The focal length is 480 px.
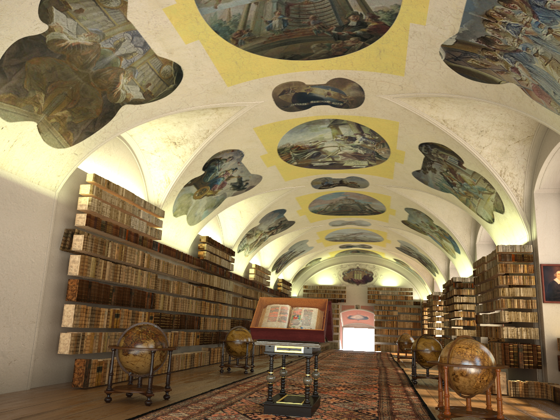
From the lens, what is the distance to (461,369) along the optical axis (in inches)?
304

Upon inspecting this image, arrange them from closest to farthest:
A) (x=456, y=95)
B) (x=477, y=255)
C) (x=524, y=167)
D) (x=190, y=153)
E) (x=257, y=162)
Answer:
(x=456, y=95), (x=524, y=167), (x=190, y=153), (x=257, y=162), (x=477, y=255)

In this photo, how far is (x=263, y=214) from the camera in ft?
73.6

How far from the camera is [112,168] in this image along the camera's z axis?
1330 centimetres

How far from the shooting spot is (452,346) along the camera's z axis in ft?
26.2

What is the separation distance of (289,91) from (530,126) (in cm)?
611

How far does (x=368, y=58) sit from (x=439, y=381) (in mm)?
6900

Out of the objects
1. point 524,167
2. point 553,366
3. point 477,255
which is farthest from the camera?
point 477,255

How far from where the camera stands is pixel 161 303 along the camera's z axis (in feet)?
48.3

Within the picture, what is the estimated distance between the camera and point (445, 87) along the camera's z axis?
35.7ft

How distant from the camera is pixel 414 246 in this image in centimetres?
2896

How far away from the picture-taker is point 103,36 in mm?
9028

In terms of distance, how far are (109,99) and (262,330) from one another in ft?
20.0

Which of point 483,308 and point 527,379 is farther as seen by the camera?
point 483,308

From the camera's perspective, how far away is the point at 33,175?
10.0 meters

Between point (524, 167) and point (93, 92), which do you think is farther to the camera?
point (524, 167)

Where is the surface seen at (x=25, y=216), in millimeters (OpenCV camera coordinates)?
(-5170, -69, 9869)

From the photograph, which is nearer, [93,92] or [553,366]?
[93,92]

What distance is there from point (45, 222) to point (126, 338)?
11.2 feet

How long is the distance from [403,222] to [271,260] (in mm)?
9053

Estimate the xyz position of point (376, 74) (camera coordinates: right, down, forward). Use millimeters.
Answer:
(2275, -3418, 11426)

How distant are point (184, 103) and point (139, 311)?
5.78 m

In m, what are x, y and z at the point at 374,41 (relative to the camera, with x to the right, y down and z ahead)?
(1.97, -3.73, 10.13)
